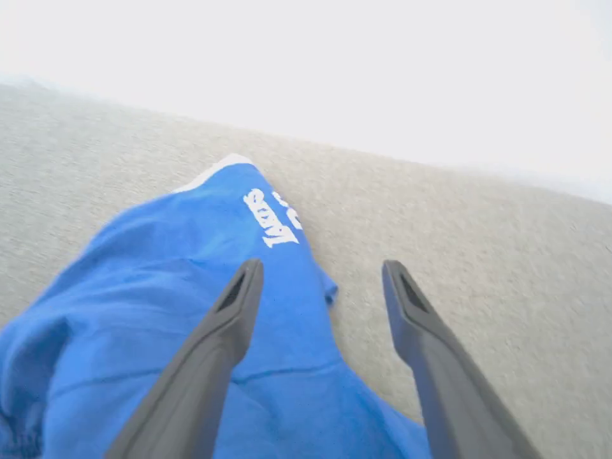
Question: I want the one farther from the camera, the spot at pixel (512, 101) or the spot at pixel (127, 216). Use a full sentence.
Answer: Checking the spot at pixel (512, 101) against the spot at pixel (127, 216), the farther from the camera turns out to be the spot at pixel (512, 101).

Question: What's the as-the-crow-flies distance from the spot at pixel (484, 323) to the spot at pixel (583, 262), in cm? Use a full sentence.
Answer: The distance from the spot at pixel (484, 323) to the spot at pixel (583, 262) is 14.4 cm.

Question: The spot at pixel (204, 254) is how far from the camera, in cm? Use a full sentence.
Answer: Along the camera's viewing axis, the spot at pixel (204, 254) is 22.2 cm out.

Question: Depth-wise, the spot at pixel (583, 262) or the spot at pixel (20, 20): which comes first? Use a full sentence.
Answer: Of the spot at pixel (583, 262) and the spot at pixel (20, 20), the shallower in depth is the spot at pixel (583, 262).

